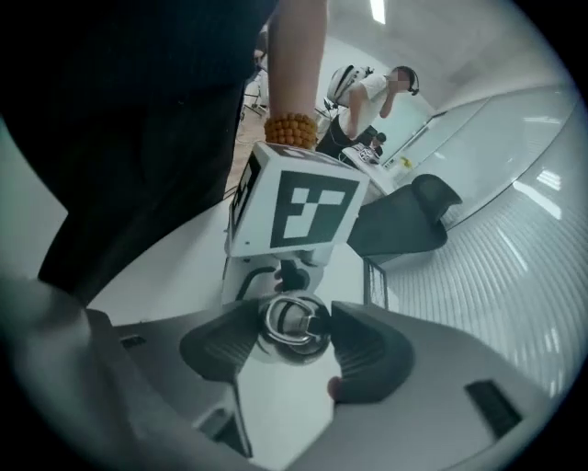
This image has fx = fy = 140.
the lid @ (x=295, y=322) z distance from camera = 86 mm
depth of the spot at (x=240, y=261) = 120 mm
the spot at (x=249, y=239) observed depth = 79 mm
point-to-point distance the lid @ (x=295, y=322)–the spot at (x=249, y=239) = 64 mm
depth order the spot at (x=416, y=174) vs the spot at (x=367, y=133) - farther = the spot at (x=367, y=133)
